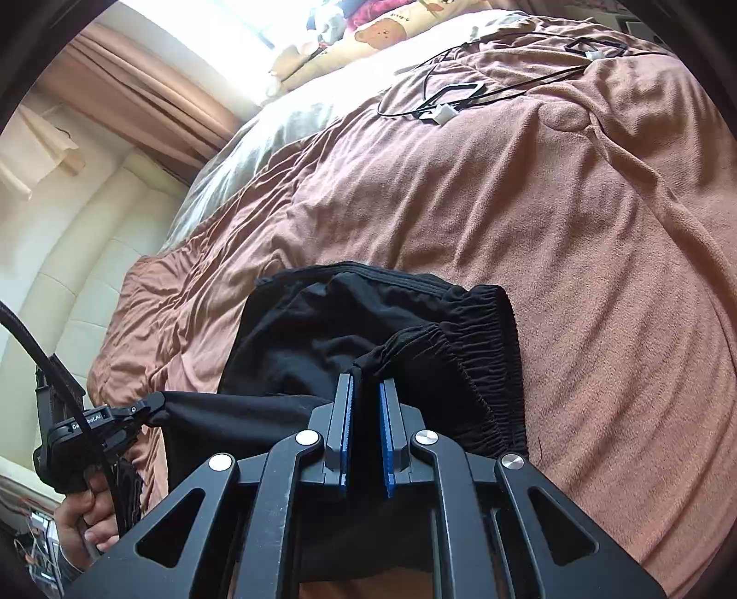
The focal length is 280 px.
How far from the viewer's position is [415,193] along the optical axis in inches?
11.23

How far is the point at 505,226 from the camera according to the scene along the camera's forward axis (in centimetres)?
21.5

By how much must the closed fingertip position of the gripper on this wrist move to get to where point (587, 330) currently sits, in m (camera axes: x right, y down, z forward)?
(0.145, -0.024, 0.019)

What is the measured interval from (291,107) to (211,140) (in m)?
0.755

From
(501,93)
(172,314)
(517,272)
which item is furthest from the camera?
(172,314)

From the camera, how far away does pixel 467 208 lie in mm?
244

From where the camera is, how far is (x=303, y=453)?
0.074 m

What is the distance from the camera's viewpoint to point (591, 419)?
4.95 inches

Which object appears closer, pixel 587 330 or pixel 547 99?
pixel 587 330

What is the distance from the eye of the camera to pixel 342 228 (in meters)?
0.342

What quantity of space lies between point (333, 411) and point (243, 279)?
1.325 ft

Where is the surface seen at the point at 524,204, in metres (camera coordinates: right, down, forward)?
(0.136, -0.093, 0.208)

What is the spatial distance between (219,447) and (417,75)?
2.277ft

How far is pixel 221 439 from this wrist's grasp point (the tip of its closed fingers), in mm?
95

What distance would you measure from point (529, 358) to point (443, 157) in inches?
9.04

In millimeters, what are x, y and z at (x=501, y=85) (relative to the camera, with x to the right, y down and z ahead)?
(197, -332, 286)

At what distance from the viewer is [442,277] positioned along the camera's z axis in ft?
0.793

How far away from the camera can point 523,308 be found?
0.185 metres

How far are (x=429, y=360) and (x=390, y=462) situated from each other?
0.196 feet

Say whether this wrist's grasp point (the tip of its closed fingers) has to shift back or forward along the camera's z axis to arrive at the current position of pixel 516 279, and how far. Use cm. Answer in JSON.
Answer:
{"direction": "forward", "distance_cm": 6.8}

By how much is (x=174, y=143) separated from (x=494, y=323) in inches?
69.10

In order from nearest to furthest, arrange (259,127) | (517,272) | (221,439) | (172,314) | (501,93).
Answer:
(221,439) → (517,272) → (501,93) → (172,314) → (259,127)

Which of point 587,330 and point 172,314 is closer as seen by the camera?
point 587,330

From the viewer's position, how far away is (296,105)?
73.9cm

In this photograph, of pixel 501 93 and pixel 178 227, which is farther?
pixel 178 227

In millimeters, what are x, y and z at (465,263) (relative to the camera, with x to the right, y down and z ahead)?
(83, -41, 230)

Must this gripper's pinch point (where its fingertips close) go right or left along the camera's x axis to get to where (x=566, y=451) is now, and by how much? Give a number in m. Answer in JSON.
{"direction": "right", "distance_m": 0.120}
